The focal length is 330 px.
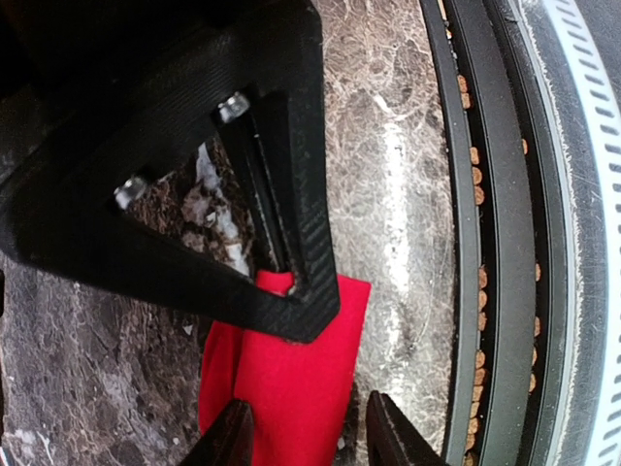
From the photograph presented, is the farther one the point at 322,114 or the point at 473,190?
the point at 473,190

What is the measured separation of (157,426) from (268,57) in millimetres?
130

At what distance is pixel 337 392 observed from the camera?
3.59 inches

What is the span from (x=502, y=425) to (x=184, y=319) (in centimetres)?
13.6

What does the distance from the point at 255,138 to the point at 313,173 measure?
0.059 ft

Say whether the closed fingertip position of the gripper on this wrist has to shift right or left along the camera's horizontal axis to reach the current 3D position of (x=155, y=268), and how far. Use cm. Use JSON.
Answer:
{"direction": "left", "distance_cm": 2.7}

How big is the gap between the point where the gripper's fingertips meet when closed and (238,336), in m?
0.033

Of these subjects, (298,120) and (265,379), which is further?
(265,379)

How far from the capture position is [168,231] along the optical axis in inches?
4.64

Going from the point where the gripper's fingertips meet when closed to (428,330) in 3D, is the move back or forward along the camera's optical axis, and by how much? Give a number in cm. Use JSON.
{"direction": "forward", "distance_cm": 2.3}

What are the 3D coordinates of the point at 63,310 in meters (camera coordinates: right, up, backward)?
(-0.101, -0.032, -0.114)

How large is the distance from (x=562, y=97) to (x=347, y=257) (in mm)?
138

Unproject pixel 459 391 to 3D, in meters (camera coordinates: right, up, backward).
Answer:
(0.061, -0.061, -0.110)

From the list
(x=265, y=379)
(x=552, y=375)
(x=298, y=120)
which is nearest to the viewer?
(x=298, y=120)

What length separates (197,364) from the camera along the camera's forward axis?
0.111m

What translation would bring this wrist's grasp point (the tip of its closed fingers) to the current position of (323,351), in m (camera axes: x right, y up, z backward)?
(0.004, 0.018, -0.001)

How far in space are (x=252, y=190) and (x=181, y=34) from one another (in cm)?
4.9

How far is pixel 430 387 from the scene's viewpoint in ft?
0.361

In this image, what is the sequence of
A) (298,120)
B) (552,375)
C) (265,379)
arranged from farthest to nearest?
(552,375) > (265,379) > (298,120)

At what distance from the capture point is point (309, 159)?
67 mm

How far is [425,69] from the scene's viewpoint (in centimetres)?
12.7

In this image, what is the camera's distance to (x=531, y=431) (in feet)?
0.352

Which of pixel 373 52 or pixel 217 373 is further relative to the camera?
pixel 373 52

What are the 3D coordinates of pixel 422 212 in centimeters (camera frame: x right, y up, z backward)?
(4.5, 0.8, -11.9)

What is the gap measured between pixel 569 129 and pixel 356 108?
4.22 inches

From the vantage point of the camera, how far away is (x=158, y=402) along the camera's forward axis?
10.9 cm

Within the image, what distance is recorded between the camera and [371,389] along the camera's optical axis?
0.362ft
